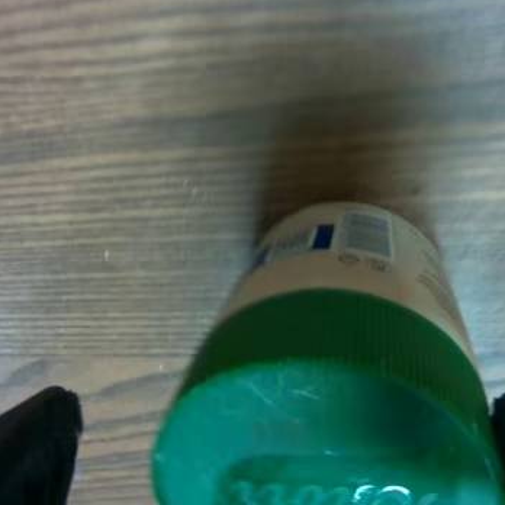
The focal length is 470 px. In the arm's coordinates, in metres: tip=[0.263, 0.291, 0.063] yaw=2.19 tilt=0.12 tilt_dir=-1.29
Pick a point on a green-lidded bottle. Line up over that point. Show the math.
Green-lidded bottle: at (330, 415)
Where the gripper would land: (293, 414)
Error right in the picture ≈ 0.008 m
Error up in the picture ≈ 0.014 m
Picture right, in the arm's axes = (cos(yaw), sin(yaw)) = (cos(2.19), sin(2.19)) = (-0.580, 0.814)
Picture up, in the arm's axes = (-sin(yaw), cos(yaw)) = (-0.814, -0.580)
Move = error right * picture right + error up * picture up = 0.008 * (-0.580, 0.814) + 0.014 * (-0.814, -0.580) = (-0.016, -0.002) m
New position = tip + move = (0.263, 0.291) + (-0.016, -0.002) = (0.247, 0.289) m
Length of the move = sqrt((-0.016)^2 + (-0.002)^2) = 0.016 m
Lined up already (within 0.02 m)? 0.016 < 0.02, so yes
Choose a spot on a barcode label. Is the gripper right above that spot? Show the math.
Barcode label: at (367, 238)
Where the gripper would land: (293, 414)
Error right in the picture ≈ 0.014 m
Error up in the picture ≈ 0.023 m
Picture right, in the arm's axes = (cos(yaw), sin(yaw)) = (cos(2.19), sin(2.19)) = (-0.580, 0.814)
Picture up, in the arm's axes = (-sin(yaw), cos(yaw)) = (-0.814, -0.580)
Move = error right * picture right + error up * picture up = 0.014 * (-0.580, 0.814) + 0.023 * (-0.814, -0.580) = (-0.027, -0.002) m
New position = tip + move = (0.263, 0.291) + (-0.027, -0.002) = (0.236, 0.289) m
Length of the move = sqrt((-0.027)^2 + (-0.002)^2) = 0.027 m
Lined up (within 0.02 m)? 0.027 >= 0.02, so no
